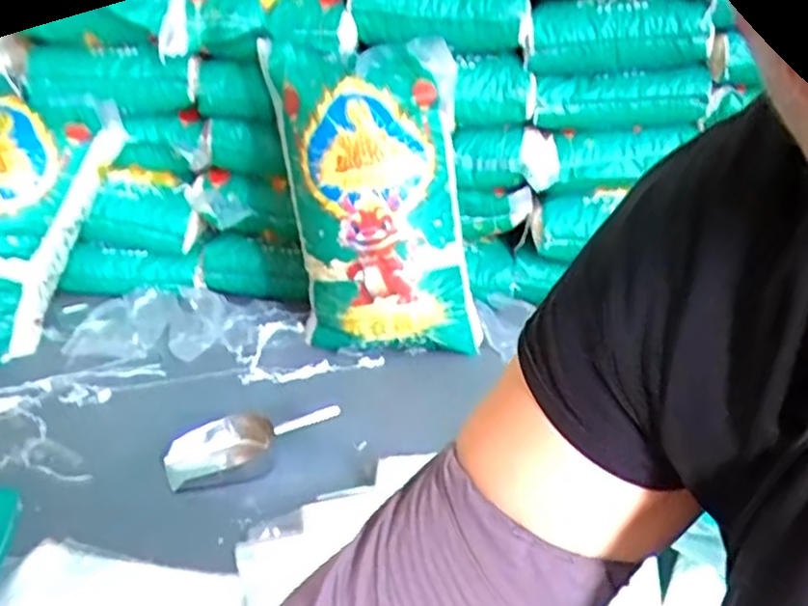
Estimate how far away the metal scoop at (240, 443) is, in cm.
119.9
